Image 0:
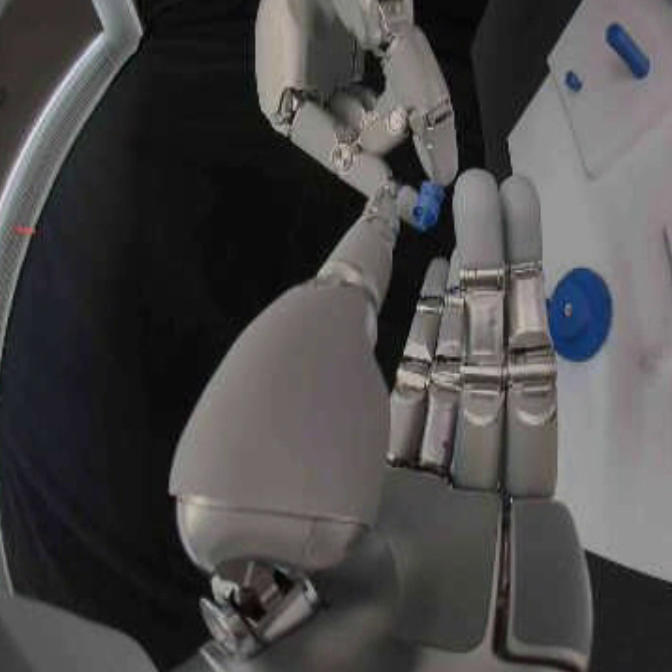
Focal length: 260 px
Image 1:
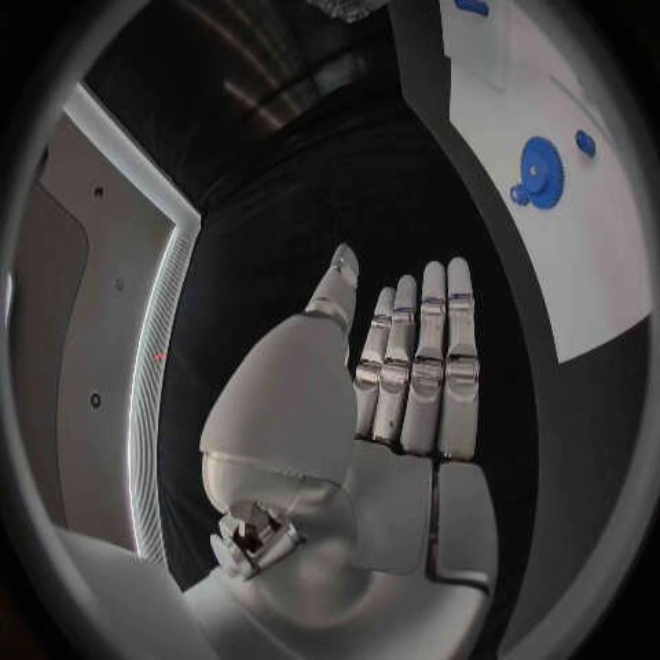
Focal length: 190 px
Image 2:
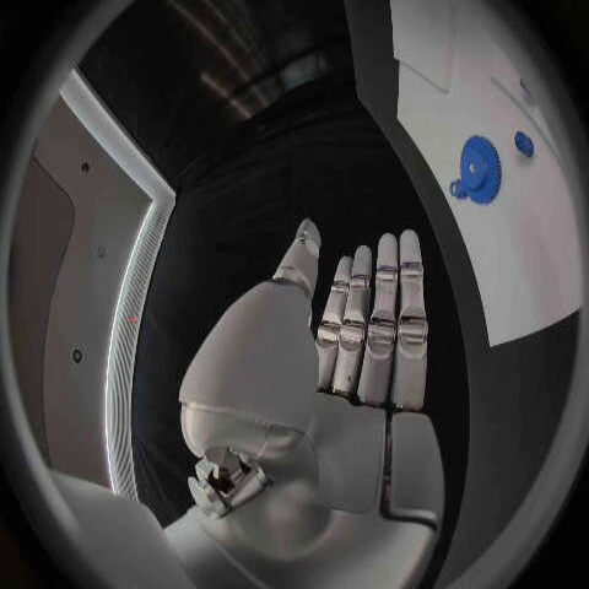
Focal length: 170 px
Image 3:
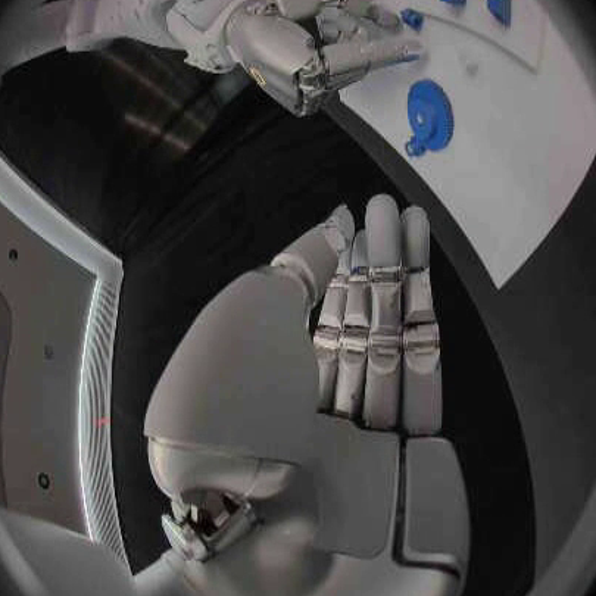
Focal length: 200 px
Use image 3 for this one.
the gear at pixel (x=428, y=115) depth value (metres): 0.139
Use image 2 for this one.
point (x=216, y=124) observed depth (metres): 0.915
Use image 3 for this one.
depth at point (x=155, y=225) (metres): 1.235
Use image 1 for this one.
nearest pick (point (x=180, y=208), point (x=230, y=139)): point (x=230, y=139)
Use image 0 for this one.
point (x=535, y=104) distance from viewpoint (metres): 0.184
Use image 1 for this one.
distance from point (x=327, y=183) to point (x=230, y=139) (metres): 0.806
